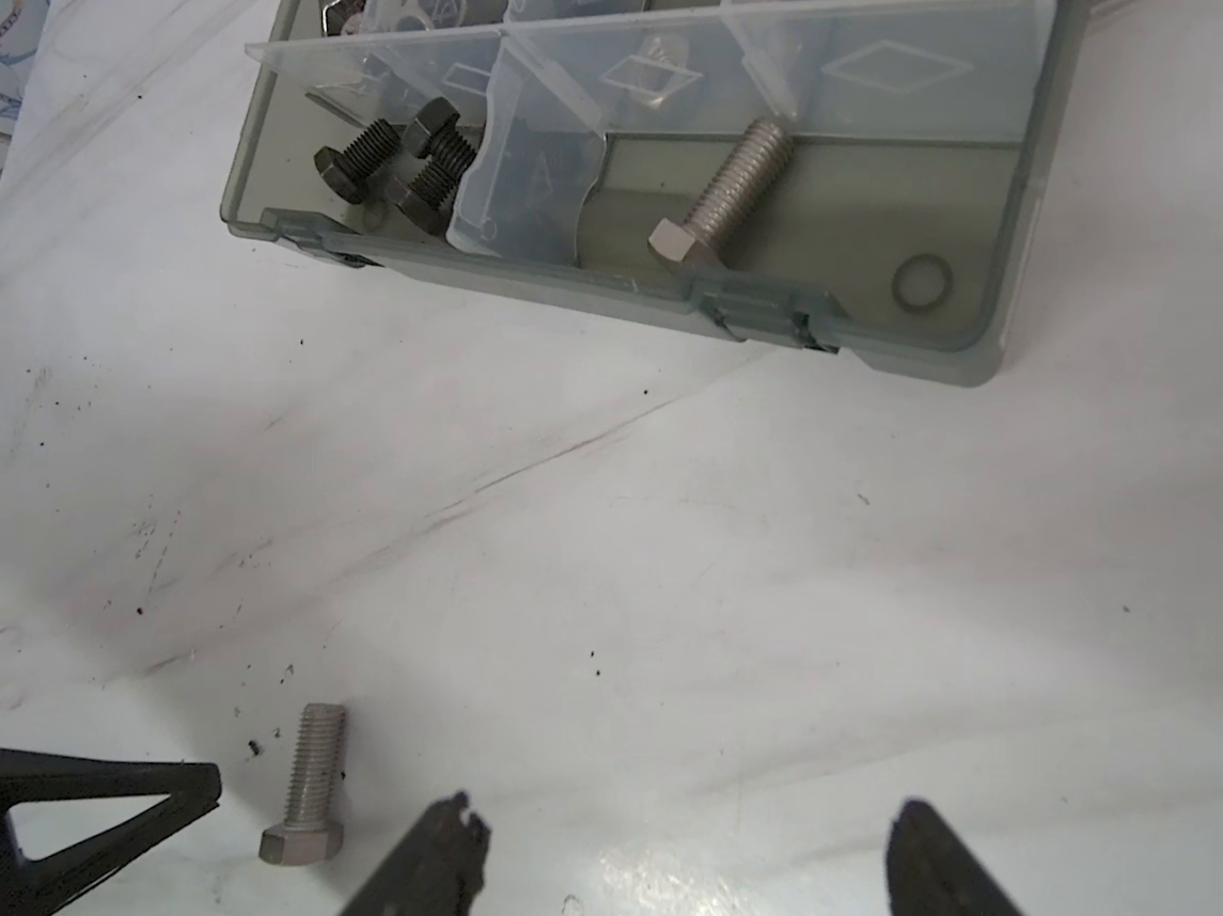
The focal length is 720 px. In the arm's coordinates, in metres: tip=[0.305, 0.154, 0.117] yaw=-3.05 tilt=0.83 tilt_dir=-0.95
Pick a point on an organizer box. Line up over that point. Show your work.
Organizer box: pixel (626, 282)
Going straight down, the gripper lands at: (864, 723)
Offset right in the image ≈ -0.041 m
Offset up in the image ≈ 0.104 m
Image right, in the arm's axes = (cos(yaw), sin(yaw)) = (cos(-3.05), sin(-3.05)) = (-0.996, -0.091)
Image up, in the arm's axes = (-sin(yaw), cos(yaw)) = (0.091, -0.996)
Move = offset right × image right + offset up × image up = -0.041 × (-0.996, -0.091) + 0.104 × (0.091, -0.996) = (0.050, -0.100) m
Goal = tip + move = (0.305, 0.154) + (0.050, -0.100) = (0.355, 0.054) m
Length of the move = √(0.050² + (-0.100)²) = 0.112 m
Lined up before the move (within 0.02 m)? 0.112 ≥ 0.02, so no
